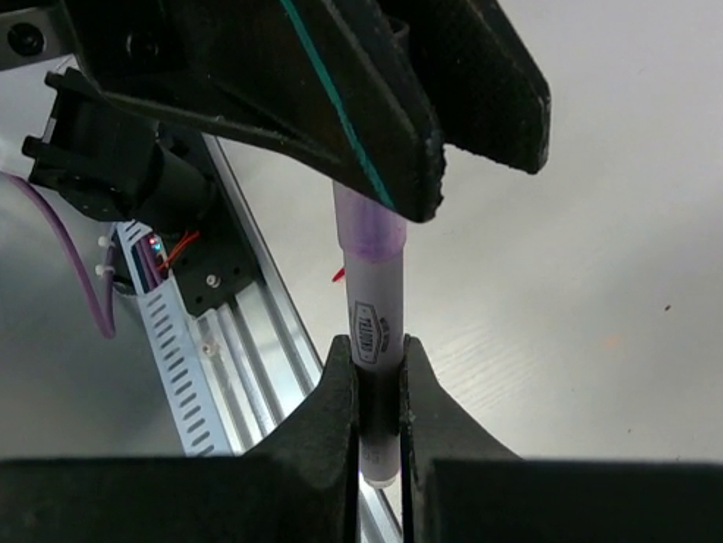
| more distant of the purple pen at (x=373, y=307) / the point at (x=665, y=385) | The point at (x=665, y=385) |
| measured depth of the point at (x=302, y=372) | 414 mm |
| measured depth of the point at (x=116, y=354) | 506 mm |
